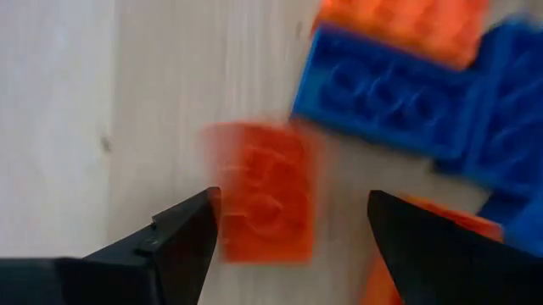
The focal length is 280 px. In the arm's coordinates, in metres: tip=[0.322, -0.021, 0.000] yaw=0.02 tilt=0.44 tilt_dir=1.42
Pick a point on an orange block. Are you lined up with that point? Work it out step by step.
Orange block: at (265, 194)
Where the gripper would land: (299, 202)
Error right in the picture ≈ -0.014 m
Error up in the picture ≈ 0.004 m
Picture right, in the arm's axes = (cos(yaw), sin(yaw)) = (cos(0.02), sin(0.02)) = (1.000, 0.020)
Picture up, in the arm's axes = (-sin(yaw), cos(yaw)) = (-0.020, 1.000)
Move = error right × picture right + error up × picture up = -0.014 × (1.000, 0.020) + 0.004 × (-0.020, 1.000) = (-0.014, 0.004) m
Target = tip + move = (0.322, -0.021) + (-0.014, 0.004) = (0.308, -0.017) m
Distance to move = √((-0.014)² + 0.004²) = 0.015 m
Lined up (within 0.02 m)? 0.015 < 0.02, so yes
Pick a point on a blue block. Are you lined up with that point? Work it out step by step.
Blue block: at (386, 101)
Where the gripper would land: (299, 202)
Error right in the picture ≈ 0.031 m
Error up in the picture ≈ 0.038 m
Picture right, in the arm's axes = (cos(yaw), sin(yaw)) = (cos(0.02), sin(0.02)) = (1.000, 0.020)
Picture up, in the arm's axes = (-sin(yaw), cos(yaw)) = (-0.020, 1.000)
Move = error right × picture right + error up × picture up = 0.031 × (1.000, 0.020) + 0.038 × (-0.020, 1.000) = (0.030, 0.039) m
Target = tip + move = (0.322, -0.021) + (0.030, 0.039) = (0.352, 0.018) m
Distance to move = √(0.030² + 0.039²) = 0.049 m
Lined up (within 0.02 m)? 0.049 ≥ 0.02, so no
